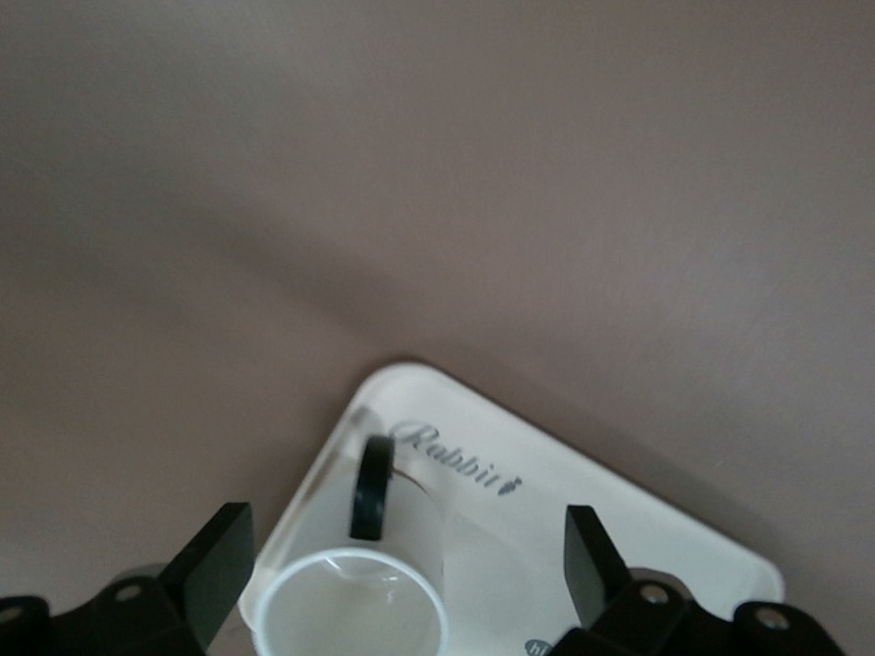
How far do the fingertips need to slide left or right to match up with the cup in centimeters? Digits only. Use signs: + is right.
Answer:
-4.3
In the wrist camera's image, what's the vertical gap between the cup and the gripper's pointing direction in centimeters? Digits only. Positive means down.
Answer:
11.4
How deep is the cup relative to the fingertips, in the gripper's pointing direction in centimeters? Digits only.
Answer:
15.8
